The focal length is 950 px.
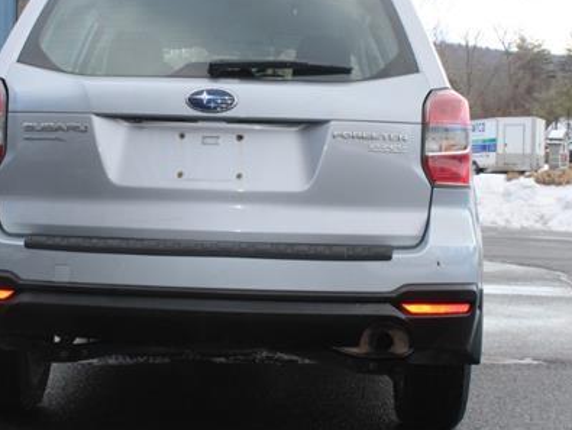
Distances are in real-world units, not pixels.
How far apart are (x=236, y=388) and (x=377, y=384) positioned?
783 mm

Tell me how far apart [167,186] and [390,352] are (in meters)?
0.97

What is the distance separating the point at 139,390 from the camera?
485 cm

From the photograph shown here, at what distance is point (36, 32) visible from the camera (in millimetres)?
3516

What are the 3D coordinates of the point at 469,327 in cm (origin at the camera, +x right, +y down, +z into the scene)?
(63, 39, 336)

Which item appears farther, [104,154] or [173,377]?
[173,377]

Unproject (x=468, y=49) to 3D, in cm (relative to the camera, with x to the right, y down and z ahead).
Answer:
(1499, -1360, 7895)

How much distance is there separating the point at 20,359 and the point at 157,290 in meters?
1.19

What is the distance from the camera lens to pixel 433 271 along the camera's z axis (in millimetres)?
3258

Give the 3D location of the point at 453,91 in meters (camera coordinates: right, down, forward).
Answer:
(0.61, -0.45, 3.50)

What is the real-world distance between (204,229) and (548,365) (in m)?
3.30

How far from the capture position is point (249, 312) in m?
3.15

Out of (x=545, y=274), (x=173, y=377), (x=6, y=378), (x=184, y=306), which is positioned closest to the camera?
(x=184, y=306)

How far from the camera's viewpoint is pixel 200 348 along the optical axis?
3270 mm

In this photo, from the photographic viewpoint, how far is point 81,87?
3.31 m

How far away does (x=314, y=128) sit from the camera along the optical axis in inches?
130

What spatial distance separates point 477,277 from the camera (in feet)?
11.0

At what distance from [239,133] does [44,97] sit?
71cm

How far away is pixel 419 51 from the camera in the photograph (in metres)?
3.49

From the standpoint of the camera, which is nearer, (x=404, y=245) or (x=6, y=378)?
(x=404, y=245)

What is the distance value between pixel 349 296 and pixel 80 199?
3.19 feet

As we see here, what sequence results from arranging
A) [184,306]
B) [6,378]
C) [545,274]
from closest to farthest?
1. [184,306]
2. [6,378]
3. [545,274]
